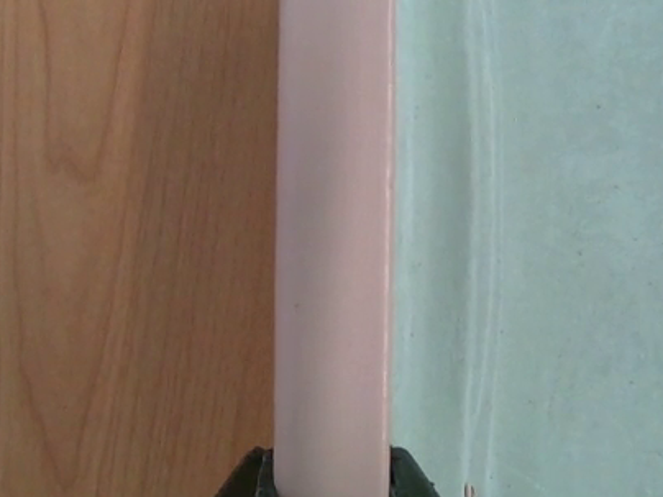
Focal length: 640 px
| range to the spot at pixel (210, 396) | 0.201 meters |
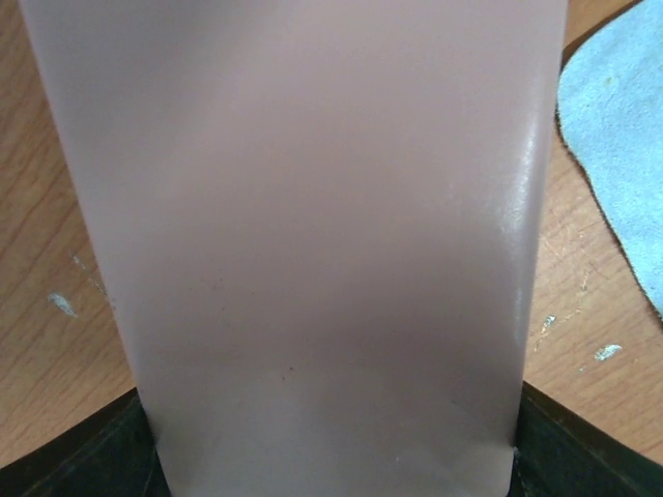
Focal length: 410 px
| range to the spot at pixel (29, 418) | 0.114 meters |
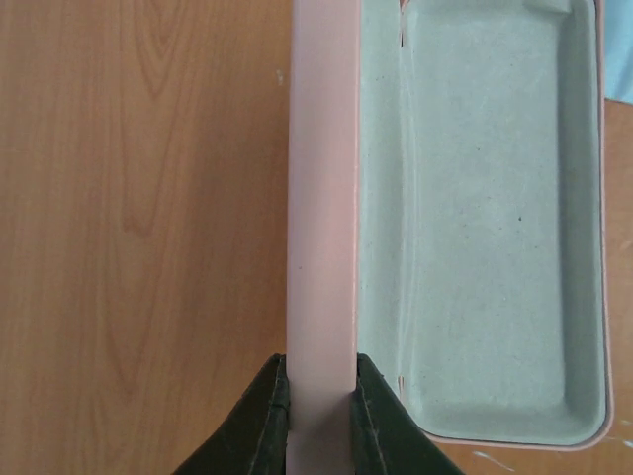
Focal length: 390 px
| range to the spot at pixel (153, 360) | 0.251 meters |
